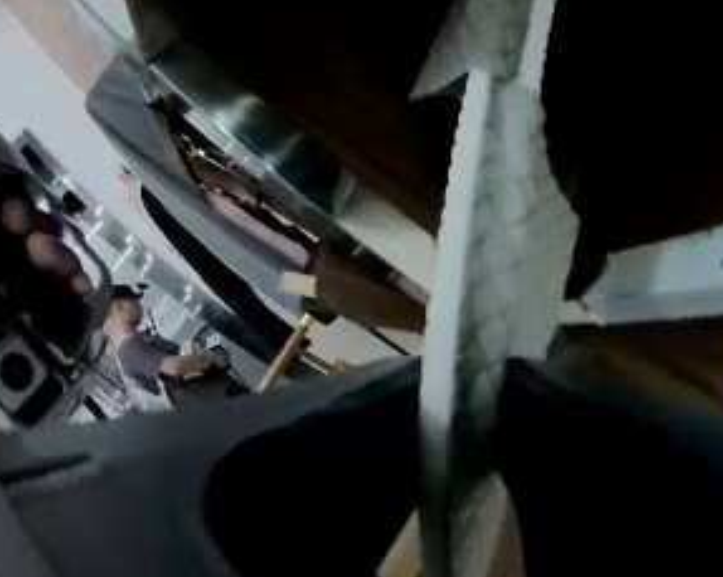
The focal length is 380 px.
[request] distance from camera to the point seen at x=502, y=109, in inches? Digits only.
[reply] 3.2
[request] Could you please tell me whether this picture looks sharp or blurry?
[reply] Rather blurry
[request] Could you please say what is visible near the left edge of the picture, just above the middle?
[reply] Someone's fingers
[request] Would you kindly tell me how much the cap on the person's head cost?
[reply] I'm afraid I can't tell the cap's price from a photo.
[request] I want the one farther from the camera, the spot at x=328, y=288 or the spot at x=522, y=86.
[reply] spot at x=328, y=288
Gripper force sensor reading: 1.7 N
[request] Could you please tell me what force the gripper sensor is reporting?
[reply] 1.7 N
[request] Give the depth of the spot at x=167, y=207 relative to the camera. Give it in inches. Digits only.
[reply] 23.9
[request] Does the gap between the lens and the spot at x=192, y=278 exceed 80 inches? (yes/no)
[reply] Yes
